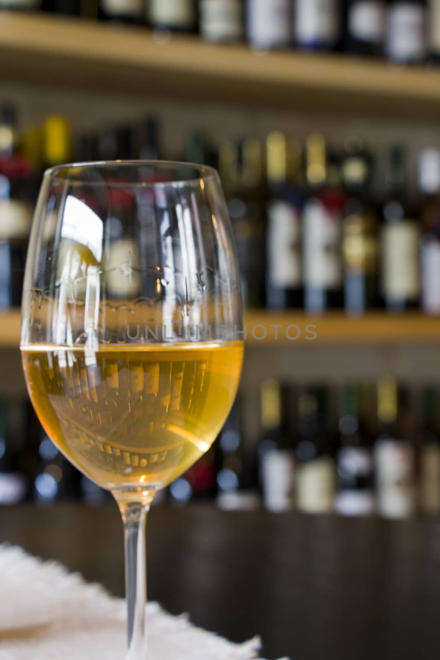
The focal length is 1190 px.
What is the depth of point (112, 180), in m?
0.94
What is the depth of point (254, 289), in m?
2.02
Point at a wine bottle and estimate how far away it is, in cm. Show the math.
Pixel: (321, 234)
Opposite edges: (318, 135), (324, 310)
Apparent span = sqrt((324 - 318)^2 + (310 - 135)^2) = 175 px
Actual span: about 30.0 cm
Depth = focal length * actual span / apparent span = 1190 * 30.0 / 175 = 204.0 cm
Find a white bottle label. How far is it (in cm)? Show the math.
Pixel: (322, 246)
Opposite edges: (317, 199), (325, 288)
Apparent span = sqrt((325 - 317)^2 + (288 - 199)^2) = 89 px
Actual span: about 15.0 cm
Depth = focal length * actual span / apparent span = 1190 * 15.0 / 89 = 200.6 cm
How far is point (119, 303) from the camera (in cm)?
92.7
